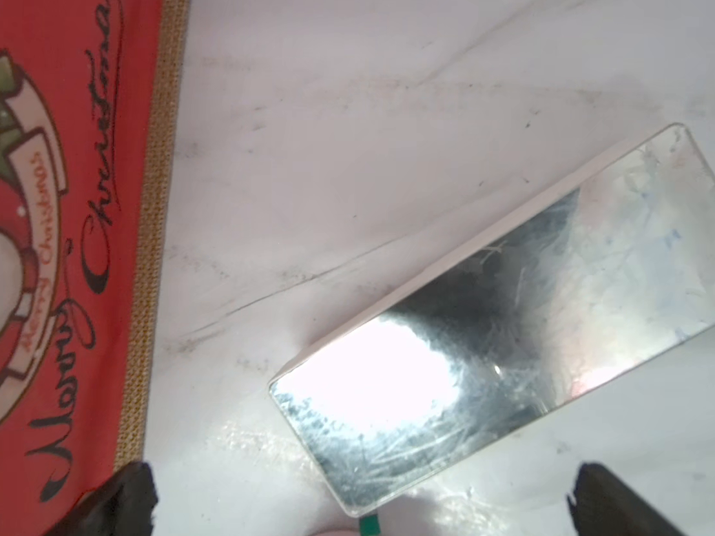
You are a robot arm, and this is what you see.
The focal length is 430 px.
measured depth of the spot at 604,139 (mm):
154
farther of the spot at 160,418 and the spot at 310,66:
spot at 160,418
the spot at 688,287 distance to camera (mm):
130
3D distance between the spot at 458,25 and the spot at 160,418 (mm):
209
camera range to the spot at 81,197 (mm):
163
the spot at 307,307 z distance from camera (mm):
188
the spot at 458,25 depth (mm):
164
